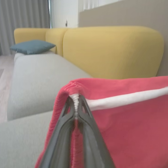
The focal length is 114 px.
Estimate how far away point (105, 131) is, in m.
0.138
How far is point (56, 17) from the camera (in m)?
2.679
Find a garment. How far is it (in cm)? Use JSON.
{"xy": [136, 116], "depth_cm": 15.1}
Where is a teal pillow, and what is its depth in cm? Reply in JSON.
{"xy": [32, 46], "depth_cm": 152.8}
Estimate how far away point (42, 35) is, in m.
2.529
